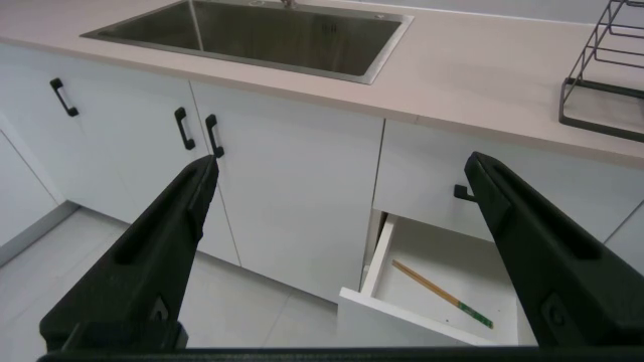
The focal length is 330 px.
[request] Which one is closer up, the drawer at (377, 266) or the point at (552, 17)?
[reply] The closer one is the drawer at (377, 266).
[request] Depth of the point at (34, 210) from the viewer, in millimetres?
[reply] The camera is 1156 mm from the point at (34, 210).
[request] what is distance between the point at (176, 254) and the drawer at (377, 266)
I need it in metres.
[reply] It's about 0.557 m.
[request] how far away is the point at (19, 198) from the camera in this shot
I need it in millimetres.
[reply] Approximately 1103 mm.
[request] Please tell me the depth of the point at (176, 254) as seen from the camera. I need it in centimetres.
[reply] Looks like 9.2 cm.
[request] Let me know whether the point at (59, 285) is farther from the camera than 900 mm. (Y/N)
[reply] Y.
